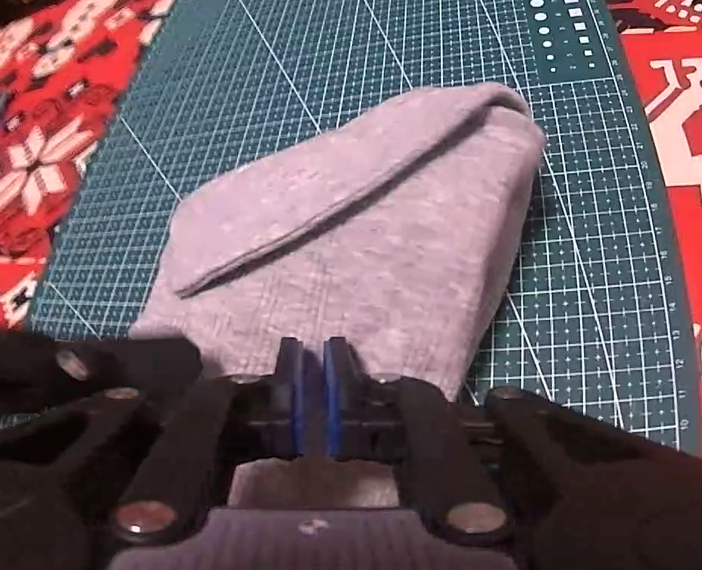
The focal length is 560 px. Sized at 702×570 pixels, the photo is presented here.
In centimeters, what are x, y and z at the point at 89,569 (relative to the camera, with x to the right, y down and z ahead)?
(-2.5, 2.9, 4.6)

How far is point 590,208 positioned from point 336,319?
105 mm

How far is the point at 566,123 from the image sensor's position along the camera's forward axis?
217 millimetres

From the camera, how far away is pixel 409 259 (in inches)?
6.53

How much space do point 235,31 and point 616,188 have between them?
25.6cm

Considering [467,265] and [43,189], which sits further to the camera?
[43,189]

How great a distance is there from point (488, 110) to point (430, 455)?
0.437 ft

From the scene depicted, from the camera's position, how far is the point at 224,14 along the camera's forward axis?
0.347 m

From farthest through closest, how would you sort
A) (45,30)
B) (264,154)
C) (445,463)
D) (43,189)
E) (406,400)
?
1. (45,30)
2. (43,189)
3. (264,154)
4. (406,400)
5. (445,463)

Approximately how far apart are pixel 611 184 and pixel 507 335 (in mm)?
73

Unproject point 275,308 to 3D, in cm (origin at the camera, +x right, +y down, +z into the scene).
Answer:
(-2.3, 0.7, 17.3)

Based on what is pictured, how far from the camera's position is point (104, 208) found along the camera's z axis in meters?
0.285

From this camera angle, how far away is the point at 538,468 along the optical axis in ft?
0.221

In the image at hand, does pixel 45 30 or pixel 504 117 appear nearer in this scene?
pixel 504 117

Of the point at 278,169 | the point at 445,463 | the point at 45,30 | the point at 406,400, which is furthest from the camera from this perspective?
the point at 45,30

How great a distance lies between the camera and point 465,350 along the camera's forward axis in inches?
6.38

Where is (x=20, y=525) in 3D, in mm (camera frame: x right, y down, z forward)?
(-34, 27, 48)

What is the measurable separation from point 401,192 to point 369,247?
2.0 centimetres

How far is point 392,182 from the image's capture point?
17.5 cm

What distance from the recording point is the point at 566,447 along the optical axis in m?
0.074

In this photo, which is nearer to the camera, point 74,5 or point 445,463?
point 445,463

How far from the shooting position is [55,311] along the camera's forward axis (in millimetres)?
258

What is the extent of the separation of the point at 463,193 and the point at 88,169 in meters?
0.240
